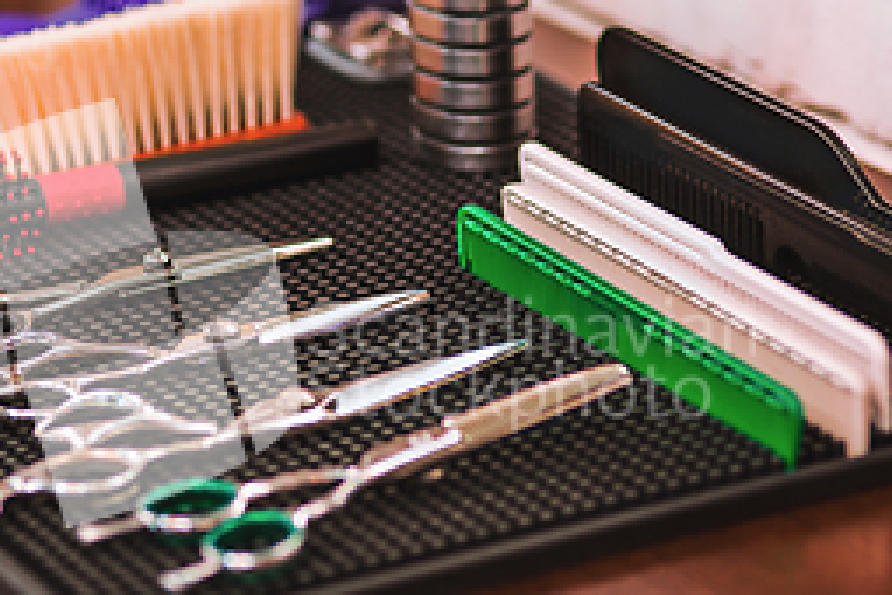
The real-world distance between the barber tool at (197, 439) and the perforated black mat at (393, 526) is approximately 72 millimetres.
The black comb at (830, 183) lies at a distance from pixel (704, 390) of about 99 millimetres.
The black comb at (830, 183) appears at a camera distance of 878 millimetres.
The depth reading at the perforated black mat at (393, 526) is 774 millimetres.
